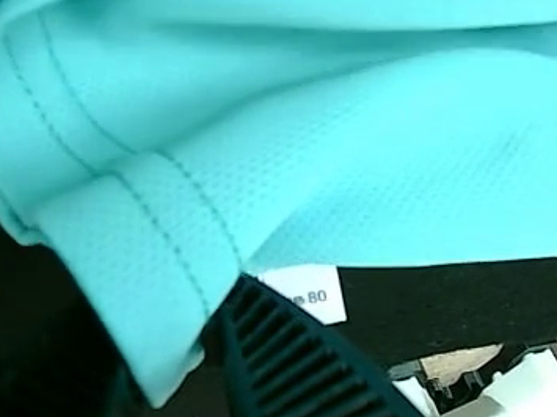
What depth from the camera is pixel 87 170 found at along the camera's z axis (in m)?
0.12

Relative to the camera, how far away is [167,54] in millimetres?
118

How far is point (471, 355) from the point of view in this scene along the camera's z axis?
241 mm

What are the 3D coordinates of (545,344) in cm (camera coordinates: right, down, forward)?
(8.8, 4.5, 24.4)

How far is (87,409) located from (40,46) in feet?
0.19

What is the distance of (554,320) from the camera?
0.23 metres

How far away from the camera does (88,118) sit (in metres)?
0.12

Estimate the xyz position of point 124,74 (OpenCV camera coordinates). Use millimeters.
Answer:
(-26, -22, 118)

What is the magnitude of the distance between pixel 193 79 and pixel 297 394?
5.6cm

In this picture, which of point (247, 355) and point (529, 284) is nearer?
point (247, 355)

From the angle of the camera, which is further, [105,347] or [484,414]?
[484,414]

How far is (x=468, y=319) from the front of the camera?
219 mm

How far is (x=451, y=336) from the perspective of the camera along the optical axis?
22.5 centimetres

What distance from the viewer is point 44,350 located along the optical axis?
0.10 m

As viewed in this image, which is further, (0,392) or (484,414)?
(484,414)

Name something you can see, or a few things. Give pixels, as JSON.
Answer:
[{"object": "small white label", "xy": [309, 293]}]

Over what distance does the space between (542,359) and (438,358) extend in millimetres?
40

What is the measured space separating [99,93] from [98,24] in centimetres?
1.2
